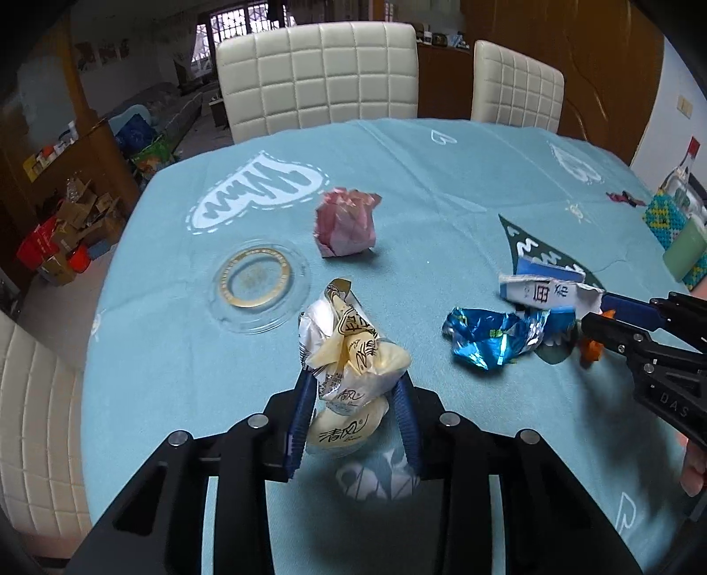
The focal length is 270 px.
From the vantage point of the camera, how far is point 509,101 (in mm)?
508

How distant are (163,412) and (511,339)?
0.777 feet

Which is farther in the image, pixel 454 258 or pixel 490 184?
pixel 490 184

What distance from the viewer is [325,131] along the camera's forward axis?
1.212ft

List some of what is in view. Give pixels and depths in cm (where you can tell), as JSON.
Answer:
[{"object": "pink crumpled paper ball", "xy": [347, 228], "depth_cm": 18.1}, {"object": "teal tablecloth", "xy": [442, 185], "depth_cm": 27.8}, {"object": "crumpled blue foil wrapper", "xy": [490, 336], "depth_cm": 14.9}, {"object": "beaded green-and-yellow holder", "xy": [667, 225]}, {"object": "clear plastic lid", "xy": [256, 286]}, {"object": "cream tissue wrapper", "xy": [353, 375], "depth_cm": 9.9}]

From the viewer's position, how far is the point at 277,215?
25.2 centimetres

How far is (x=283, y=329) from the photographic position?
185 mm

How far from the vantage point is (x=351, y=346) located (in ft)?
0.352

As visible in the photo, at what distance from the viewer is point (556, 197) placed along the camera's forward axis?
285 mm

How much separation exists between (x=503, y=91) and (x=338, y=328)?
791 millimetres

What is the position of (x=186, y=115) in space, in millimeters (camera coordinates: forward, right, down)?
(2409, -2165, -2397)

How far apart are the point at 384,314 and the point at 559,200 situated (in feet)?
1.048

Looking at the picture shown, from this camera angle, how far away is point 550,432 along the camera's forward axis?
0.134 m

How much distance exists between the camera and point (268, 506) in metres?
0.120

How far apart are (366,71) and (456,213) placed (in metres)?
0.400

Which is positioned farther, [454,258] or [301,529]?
[454,258]

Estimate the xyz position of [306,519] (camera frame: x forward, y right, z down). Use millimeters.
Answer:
(116, -27, 124)

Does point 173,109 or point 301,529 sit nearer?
point 301,529
